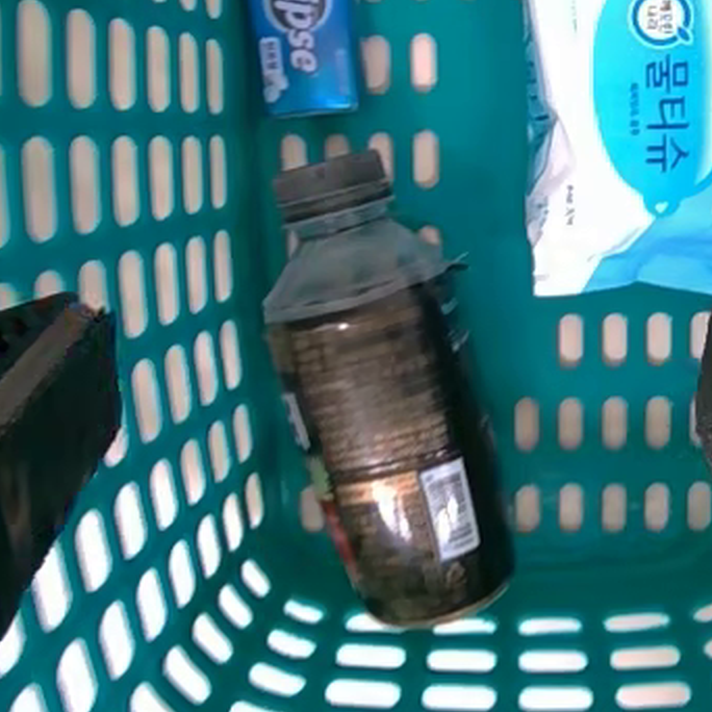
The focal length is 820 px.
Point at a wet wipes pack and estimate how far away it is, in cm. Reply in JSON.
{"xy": [656, 82], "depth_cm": 26.5}
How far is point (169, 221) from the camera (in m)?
0.27
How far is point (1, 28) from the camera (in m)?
0.19
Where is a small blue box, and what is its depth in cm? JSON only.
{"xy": [298, 9], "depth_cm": 29.8}
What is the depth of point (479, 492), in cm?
28.0
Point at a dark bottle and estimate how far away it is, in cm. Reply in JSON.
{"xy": [392, 404], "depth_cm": 26.9}
